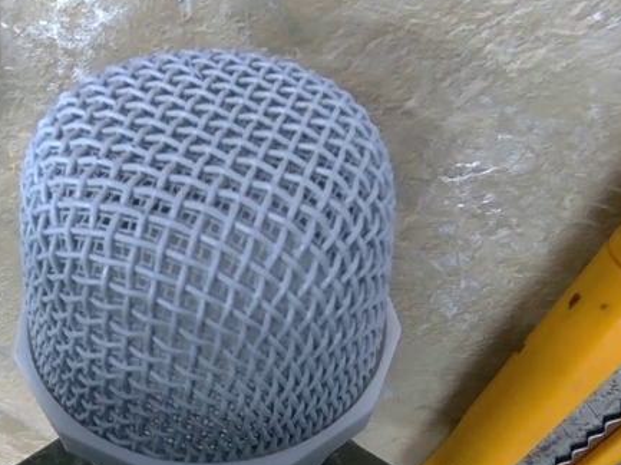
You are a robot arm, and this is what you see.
Figure out the distance from the fingertips to the white microphone. (in m)
roughly 0.080 m
